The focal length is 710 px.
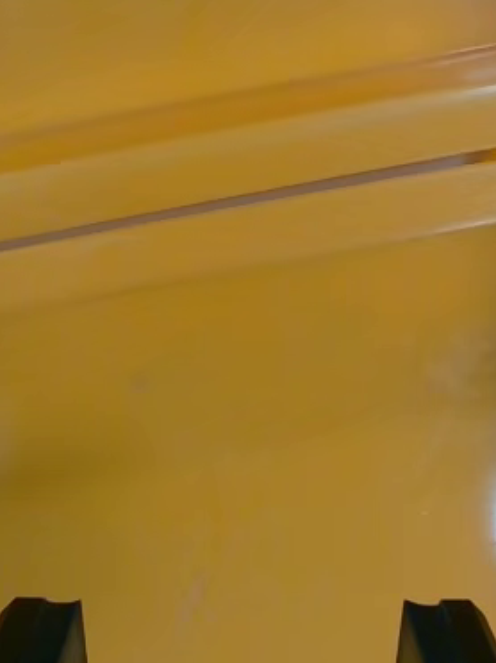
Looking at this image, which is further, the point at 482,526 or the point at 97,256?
the point at 482,526

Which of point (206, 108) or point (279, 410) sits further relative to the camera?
point (279, 410)

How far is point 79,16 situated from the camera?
19.8cm

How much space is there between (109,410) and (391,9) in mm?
156

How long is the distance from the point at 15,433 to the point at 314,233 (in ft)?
0.453

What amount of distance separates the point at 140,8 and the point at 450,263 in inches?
4.95

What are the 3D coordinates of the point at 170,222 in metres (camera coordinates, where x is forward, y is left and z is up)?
(0.156, 0.017, 0.024)

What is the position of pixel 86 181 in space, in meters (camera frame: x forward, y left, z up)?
(0.152, 0.035, 0.033)

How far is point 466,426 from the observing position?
0.829 ft

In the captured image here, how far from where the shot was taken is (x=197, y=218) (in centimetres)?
15.6

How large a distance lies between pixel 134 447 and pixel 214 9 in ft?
0.475

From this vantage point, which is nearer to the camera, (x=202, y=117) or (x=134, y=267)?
(x=134, y=267)

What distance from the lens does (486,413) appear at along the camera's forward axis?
0.825 ft

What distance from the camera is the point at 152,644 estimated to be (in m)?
0.276

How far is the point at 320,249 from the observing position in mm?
160

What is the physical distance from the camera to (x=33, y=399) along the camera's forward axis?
0.238 m

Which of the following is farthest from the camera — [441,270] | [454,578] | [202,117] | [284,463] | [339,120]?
[454,578]

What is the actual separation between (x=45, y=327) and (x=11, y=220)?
80 mm

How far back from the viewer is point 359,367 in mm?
242

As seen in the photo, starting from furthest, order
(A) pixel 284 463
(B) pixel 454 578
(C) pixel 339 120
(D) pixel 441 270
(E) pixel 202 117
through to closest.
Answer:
(B) pixel 454 578
(A) pixel 284 463
(D) pixel 441 270
(E) pixel 202 117
(C) pixel 339 120

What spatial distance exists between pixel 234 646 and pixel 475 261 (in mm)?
171

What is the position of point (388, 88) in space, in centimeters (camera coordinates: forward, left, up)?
(17.8, -3.6, 6.3)

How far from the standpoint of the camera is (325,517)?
0.262 m
